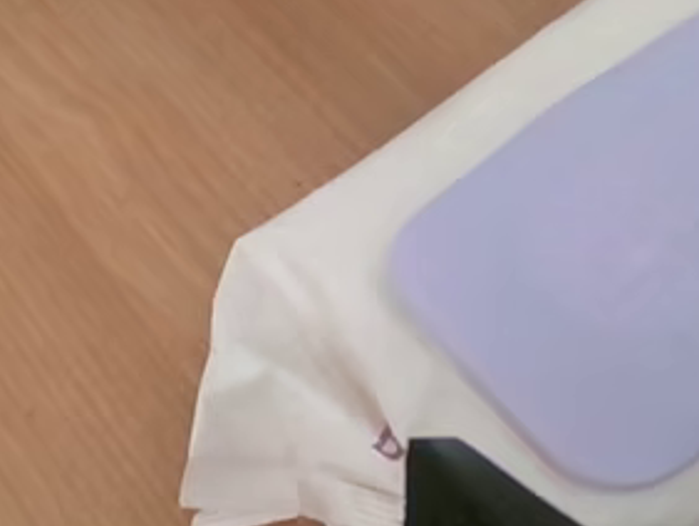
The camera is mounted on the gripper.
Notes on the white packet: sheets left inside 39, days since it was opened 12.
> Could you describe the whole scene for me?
A soft white packet with a smooth, pale purple lid lies on a brown wood-grain surface. Its crinkled end points toward the lower left, and a dark shape, probably part of the gripper, pokes in from the bottom edge.
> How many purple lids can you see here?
There is one purple lid.
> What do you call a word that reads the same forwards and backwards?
It is called a palindrome.
> Which is closer to where the photo was taken from, pixel <234, 55> or pixel <345, 274>? Answer in a sentence.
Pixel <345, 274> is in front.
> How much distance separates the camera from pixel <219, 229>? Tell me briefly.
About 27.9 cm from the camera.
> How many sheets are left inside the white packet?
There are 39 sheets left inside it.
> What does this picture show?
It shows part of a white packet with a light purple lid, resting on a wooden-looking surface.
> If I'm looking through this camera, how far away is pixel <492, 73>? Tell me briefly.
About 21.4 cm from the camera.
> Give me the range from the camera to the pack at <293, 323>. Tell me briefly.
Maybe 20.5 cm.
